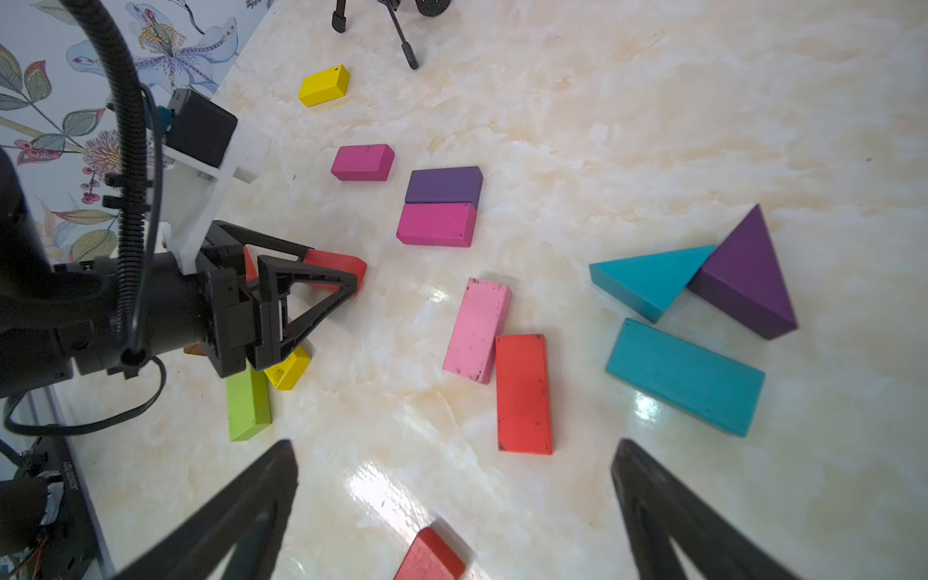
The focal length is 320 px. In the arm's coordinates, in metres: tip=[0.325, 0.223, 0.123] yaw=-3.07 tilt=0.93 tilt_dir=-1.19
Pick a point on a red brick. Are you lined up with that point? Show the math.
Red brick: at (525, 395)
Where the gripper would land if lowered straight down: (522, 447)
Offset right in the picture ≈ 0.004 m
Offset up in the picture ≈ 0.025 m
Picture right, in the arm's axes = (cos(yaw), sin(yaw)) = (cos(-3.07), sin(-3.07)) = (-0.997, -0.072)
Picture up, in the arm's axes = (-sin(yaw), cos(yaw)) = (0.072, -0.997)
Move = offset right × picture right + offset up × picture up = 0.004 × (-0.997, -0.072) + 0.025 × (0.072, -0.997) = (-0.002, -0.025) m
Goal = tip + move = (0.325, 0.223) + (-0.002, -0.025) = (0.323, 0.198) m
Distance to move = √((-0.002)² + (-0.025)²) = 0.025 m
Lined up (within 0.02 m)? 0.025 ≥ 0.02, so no
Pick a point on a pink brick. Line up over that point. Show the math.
Pink brick: at (476, 331)
Where the gripper would land if lowered straight down: (522, 447)
Offset right in the picture ≈ -0.025 m
Offset up in the picture ≈ 0.062 m
Picture right, in the arm's axes = (cos(yaw), sin(yaw)) = (cos(-3.07), sin(-3.07)) = (-0.997, -0.072)
Picture up, in the arm's axes = (-sin(yaw), cos(yaw)) = (0.072, -0.997)
Move = offset right × picture right + offset up × picture up = -0.025 × (-0.997, -0.072) + 0.062 × (0.072, -0.997) = (0.029, -0.060) m
Goal = tip + move = (0.325, 0.223) + (0.029, -0.060) = (0.354, 0.163) m
Distance to move = √(0.029² + (-0.060)²) = 0.067 m
Already lined up (within 0.02 m)? 0.067 ≥ 0.02, so no
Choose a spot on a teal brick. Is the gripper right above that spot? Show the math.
Teal brick: at (687, 375)
Where the gripper would land if lowered straight down: (522, 447)
Offset right in the picture ≈ 0.083 m
Offset up in the picture ≈ 0.031 m
Picture right, in the arm's axes = (cos(yaw), sin(yaw)) = (cos(-3.07), sin(-3.07)) = (-0.997, -0.072)
Picture up, in the arm's axes = (-sin(yaw), cos(yaw)) = (0.072, -0.997)
Move = offset right × picture right + offset up × picture up = 0.083 × (-0.997, -0.072) + 0.031 × (0.072, -0.997) = (-0.081, -0.037) m
Goal = tip + move = (0.325, 0.223) + (-0.081, -0.037) = (0.244, 0.186) m
Distance to move = √((-0.081)² + (-0.037)²) = 0.089 m
Lined up (within 0.02 m)? 0.089 ≥ 0.02, so no
